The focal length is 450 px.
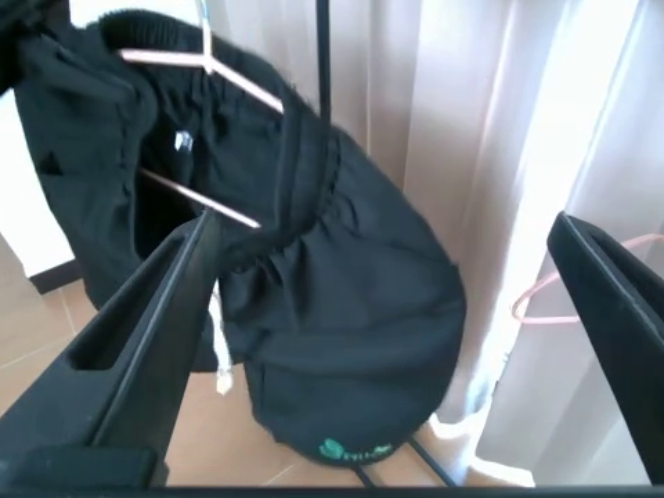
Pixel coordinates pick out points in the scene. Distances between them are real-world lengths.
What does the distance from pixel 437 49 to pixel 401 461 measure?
1.004 meters

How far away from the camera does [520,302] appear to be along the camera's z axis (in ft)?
2.569

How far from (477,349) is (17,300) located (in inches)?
61.06

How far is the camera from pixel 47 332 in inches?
58.78

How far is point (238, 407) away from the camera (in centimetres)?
132.2

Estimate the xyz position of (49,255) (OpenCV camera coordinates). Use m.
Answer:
(-0.988, 0.022, 1.609)

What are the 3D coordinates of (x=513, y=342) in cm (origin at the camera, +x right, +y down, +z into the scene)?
(34.2, 17.5, 82.2)

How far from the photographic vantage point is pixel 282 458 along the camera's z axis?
1.204 meters

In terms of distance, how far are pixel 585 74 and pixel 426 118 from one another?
0.273 metres

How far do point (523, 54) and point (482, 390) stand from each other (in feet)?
2.518

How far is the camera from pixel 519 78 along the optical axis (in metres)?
0.627

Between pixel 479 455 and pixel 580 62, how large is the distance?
0.980 meters

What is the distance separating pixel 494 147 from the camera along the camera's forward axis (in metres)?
0.718

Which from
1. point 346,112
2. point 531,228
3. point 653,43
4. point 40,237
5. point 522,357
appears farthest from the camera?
point 40,237

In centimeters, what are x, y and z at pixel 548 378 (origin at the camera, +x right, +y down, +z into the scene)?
(41.7, 24.9, 83.9)

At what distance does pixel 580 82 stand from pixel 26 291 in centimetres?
180.9

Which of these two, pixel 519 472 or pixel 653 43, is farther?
pixel 519 472

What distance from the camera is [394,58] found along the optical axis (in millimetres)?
800

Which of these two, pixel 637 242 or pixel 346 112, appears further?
pixel 346 112

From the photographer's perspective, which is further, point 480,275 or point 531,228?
point 480,275

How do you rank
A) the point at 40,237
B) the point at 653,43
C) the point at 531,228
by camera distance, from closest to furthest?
the point at 653,43
the point at 531,228
the point at 40,237

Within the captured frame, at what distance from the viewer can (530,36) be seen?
1.928 ft

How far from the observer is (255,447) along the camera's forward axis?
1.231m
